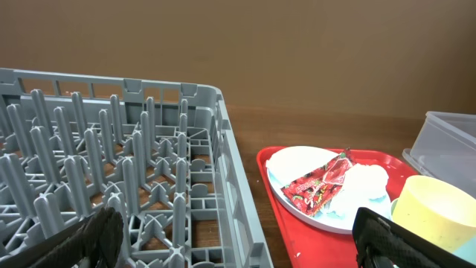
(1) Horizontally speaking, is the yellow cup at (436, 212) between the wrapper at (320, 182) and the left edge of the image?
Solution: No.
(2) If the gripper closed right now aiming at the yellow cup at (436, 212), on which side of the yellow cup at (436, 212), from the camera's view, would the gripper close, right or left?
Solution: Left.
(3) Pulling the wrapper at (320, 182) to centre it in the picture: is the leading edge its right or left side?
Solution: Left.
